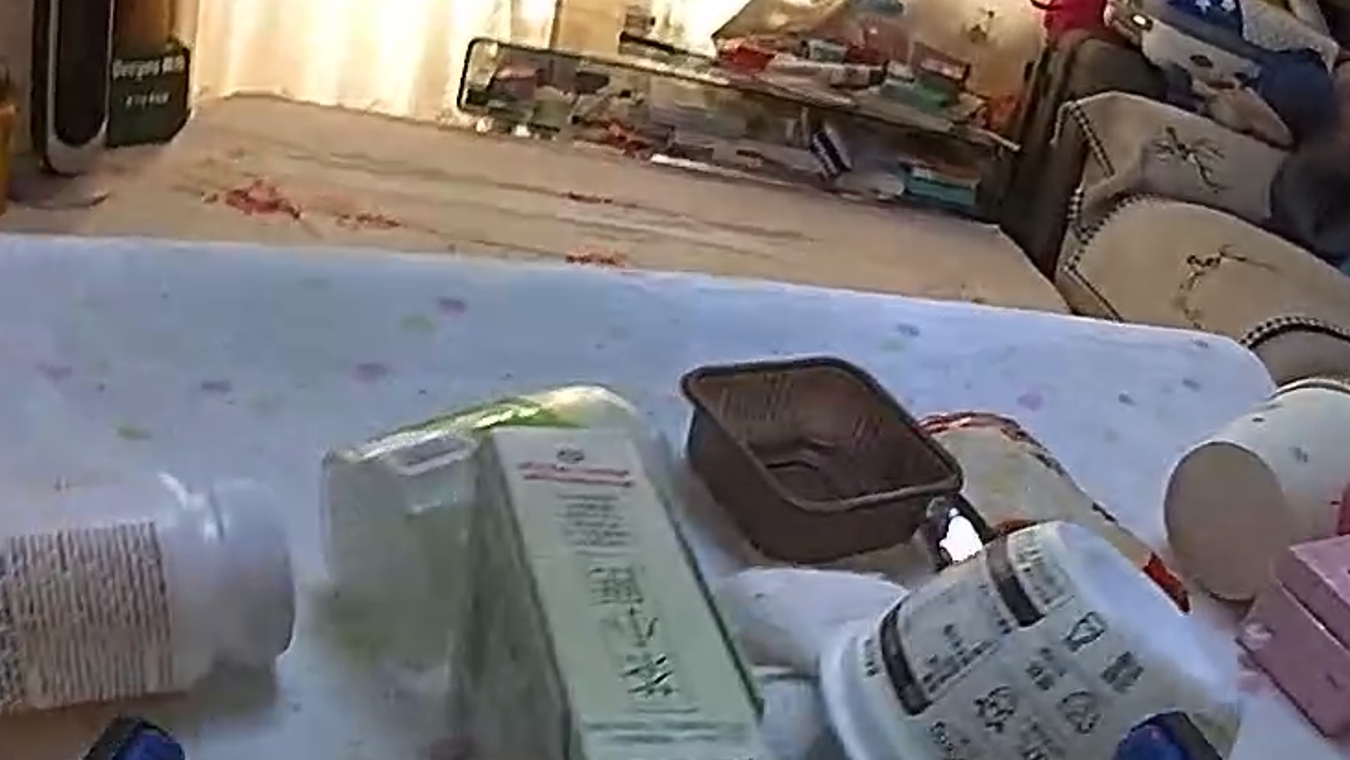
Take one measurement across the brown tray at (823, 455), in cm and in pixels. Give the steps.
True size ≈ 8.1 cm
Edges: (689, 470), (944, 452)
Size in pixels = √((944 − 689)² + (470 − 452)²) = 256 px
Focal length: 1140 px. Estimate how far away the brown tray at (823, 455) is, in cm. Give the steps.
Distance = focal length × true size ÷ size in pixels = 1140 × 8.1 ÷ 256 = 36.1 cm
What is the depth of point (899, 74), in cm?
254.8
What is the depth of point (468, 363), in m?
0.356
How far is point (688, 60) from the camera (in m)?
2.567
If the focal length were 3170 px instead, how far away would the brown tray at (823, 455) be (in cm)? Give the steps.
Distance = focal length × true size ÷ size in pixels = 3170 × 8.1 ÷ 256 = 100.3 cm
